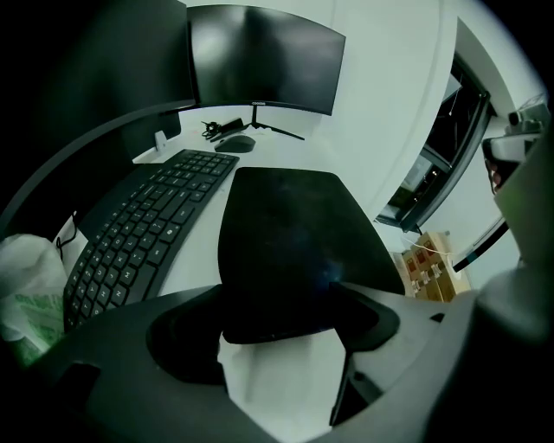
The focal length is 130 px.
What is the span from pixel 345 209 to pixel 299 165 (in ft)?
0.488

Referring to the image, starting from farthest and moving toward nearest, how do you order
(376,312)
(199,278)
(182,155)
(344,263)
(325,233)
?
1. (182,155)
2. (325,233)
3. (344,263)
4. (199,278)
5. (376,312)

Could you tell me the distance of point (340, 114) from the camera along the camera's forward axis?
1.487 feet

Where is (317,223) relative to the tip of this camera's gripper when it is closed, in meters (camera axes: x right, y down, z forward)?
(0.042, -0.049, 0.048)

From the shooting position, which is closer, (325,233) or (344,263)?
(344,263)

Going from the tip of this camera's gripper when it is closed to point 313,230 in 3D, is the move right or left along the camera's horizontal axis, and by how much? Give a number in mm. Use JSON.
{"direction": "right", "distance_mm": 35}

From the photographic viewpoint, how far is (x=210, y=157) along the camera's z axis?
0.217 m

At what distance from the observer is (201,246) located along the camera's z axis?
12.3cm

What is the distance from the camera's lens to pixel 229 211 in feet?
0.514

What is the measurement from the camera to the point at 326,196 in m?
0.200

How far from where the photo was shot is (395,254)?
989 millimetres

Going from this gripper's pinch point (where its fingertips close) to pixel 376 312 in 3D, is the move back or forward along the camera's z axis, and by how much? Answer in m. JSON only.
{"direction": "back", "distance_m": 0.072}

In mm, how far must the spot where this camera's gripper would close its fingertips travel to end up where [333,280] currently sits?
45

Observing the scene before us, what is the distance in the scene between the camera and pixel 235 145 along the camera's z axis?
0.288 metres

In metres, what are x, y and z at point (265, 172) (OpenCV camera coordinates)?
(-0.022, -0.088, 0.231)

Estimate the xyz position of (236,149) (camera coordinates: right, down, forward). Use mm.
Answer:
(-99, -175, 290)

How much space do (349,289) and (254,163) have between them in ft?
0.877

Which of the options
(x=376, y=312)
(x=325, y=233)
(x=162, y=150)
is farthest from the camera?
(x=162, y=150)

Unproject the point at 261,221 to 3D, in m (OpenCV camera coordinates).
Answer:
(-0.018, 0.001, 0.151)

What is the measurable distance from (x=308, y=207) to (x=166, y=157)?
0.364 metres

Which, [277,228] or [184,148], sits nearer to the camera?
[277,228]

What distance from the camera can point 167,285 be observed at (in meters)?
0.092

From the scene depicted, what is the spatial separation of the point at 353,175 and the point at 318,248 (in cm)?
70.6

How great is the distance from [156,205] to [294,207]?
179 millimetres

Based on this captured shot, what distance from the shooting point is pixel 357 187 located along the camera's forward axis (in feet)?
2.291

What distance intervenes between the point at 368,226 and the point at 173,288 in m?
0.241
